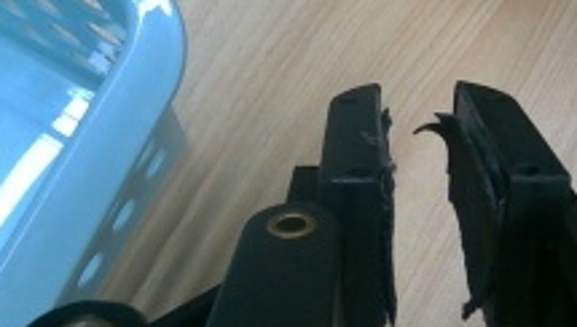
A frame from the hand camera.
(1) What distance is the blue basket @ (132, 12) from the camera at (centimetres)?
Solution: 9.9 centimetres
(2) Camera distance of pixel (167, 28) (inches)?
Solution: 3.9 inches
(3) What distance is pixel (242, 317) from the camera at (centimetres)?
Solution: 6.4 centimetres
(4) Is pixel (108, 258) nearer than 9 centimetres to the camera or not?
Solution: no
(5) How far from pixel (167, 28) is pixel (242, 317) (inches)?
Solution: 2.1 inches
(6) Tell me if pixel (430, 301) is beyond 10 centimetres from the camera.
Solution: yes
